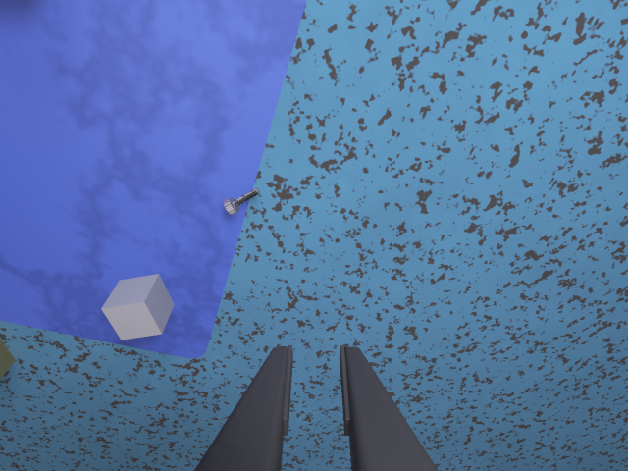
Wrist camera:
Depth-wise, along the approach, the block at pixel [138, 307] lies in front of the fingers by 9 cm.
Depth-wise, along the approach, the bolt at pixel [235, 203] lies in front of the fingers by 11 cm.
Depth-wise, along the approach, the point at [282, 72] lies in front of the fingers by 11 cm.
Depth-wise, along the approach, the point at [112, 106] lies in front of the fingers by 11 cm.
